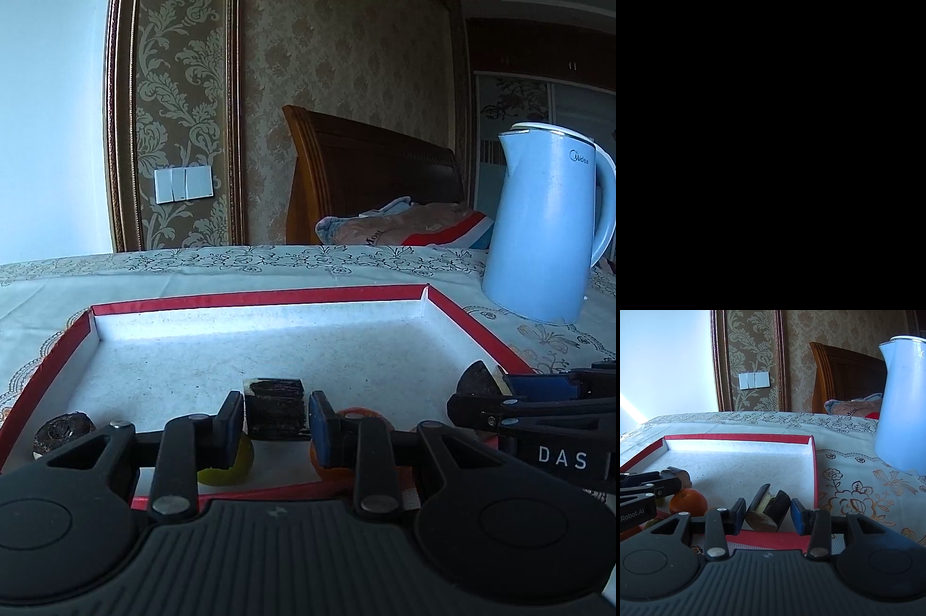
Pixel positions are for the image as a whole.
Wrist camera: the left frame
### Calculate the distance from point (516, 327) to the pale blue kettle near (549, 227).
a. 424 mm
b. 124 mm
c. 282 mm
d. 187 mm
b

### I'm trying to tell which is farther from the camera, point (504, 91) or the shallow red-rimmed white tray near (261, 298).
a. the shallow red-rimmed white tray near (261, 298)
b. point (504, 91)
b

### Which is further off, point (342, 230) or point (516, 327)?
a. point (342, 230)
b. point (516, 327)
a

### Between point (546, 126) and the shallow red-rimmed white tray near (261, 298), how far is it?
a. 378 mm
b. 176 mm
a

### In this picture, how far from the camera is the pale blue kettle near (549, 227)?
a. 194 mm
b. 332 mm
b

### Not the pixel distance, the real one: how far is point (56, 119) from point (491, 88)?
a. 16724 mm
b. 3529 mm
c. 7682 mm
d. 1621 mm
b

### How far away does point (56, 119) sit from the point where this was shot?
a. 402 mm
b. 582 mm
b

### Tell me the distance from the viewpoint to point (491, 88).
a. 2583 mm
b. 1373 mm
a

